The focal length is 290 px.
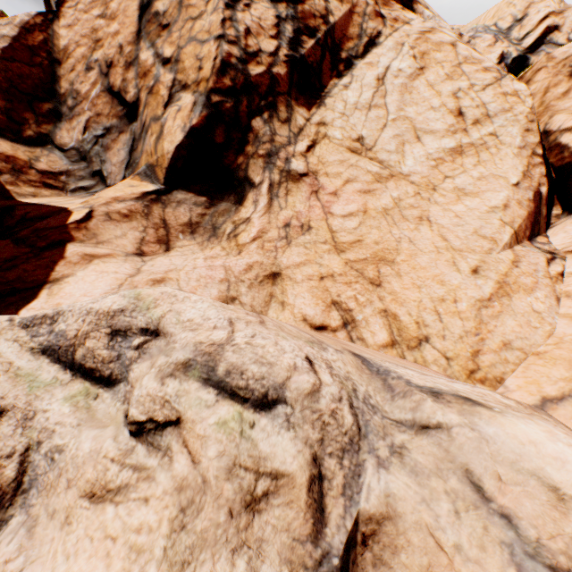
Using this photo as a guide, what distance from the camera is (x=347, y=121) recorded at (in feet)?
39.4

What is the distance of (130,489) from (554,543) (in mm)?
3941

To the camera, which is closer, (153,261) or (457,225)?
(153,261)

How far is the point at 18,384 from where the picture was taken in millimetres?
4324

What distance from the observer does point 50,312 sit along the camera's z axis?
4957 mm

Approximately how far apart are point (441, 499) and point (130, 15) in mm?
18827

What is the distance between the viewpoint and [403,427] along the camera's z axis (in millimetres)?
3297

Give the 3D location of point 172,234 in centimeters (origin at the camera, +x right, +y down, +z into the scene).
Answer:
(-393, -177, 986)

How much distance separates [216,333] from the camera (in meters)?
4.12

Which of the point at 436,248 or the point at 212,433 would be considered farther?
the point at 436,248

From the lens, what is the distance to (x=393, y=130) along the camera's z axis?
1203 centimetres

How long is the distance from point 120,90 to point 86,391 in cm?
1378

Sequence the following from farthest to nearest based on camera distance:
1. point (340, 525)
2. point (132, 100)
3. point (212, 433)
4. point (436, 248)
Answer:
point (132, 100) → point (436, 248) → point (212, 433) → point (340, 525)

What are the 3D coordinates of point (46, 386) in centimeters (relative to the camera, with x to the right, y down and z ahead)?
(-373, 157, 446)

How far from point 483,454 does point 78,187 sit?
53.7ft

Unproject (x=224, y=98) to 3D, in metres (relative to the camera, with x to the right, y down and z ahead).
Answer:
(-2.25, -6.88, 10.52)

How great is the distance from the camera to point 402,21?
14.0 m

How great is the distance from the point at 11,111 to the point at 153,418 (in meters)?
16.2

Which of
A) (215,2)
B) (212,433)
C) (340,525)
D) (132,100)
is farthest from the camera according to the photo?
(132,100)

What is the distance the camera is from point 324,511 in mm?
2705

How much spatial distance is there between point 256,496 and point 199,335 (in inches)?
83.4

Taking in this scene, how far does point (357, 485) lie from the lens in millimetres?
2873

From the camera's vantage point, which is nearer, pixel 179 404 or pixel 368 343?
pixel 179 404
